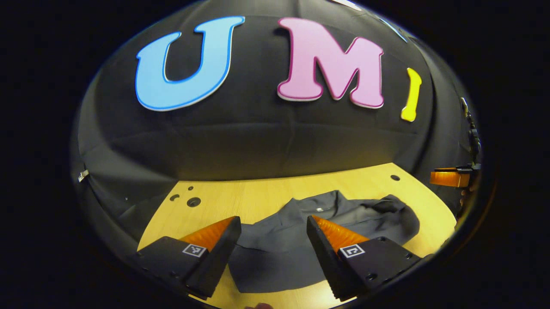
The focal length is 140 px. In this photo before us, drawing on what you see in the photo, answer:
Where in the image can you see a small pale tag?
(319,209)

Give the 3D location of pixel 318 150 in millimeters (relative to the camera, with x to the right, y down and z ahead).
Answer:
(145, -30, 438)

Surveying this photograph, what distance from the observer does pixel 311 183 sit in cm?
49.0

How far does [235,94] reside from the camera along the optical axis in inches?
11.32

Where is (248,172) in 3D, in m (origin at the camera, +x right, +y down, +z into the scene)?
(-0.092, 0.055, 0.472)

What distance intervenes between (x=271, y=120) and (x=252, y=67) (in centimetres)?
16.7

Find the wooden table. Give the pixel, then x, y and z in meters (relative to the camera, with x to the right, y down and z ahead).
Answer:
(266, 192), at (-0.029, 0.132, 0.449)

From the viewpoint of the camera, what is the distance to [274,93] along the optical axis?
0.988 feet

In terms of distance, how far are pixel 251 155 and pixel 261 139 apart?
0.226ft

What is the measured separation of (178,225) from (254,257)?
0.25 meters

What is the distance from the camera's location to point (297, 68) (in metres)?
0.26

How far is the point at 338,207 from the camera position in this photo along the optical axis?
356 mm

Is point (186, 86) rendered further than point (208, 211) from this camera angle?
No

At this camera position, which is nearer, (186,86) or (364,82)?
(186,86)

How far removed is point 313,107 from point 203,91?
0.931ft

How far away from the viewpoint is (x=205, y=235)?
0.09 metres

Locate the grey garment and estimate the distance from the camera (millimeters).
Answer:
[275,257], 231 millimeters

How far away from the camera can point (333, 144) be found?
429 millimetres

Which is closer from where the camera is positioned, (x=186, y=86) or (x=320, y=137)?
(x=186, y=86)

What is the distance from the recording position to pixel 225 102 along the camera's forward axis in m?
0.29
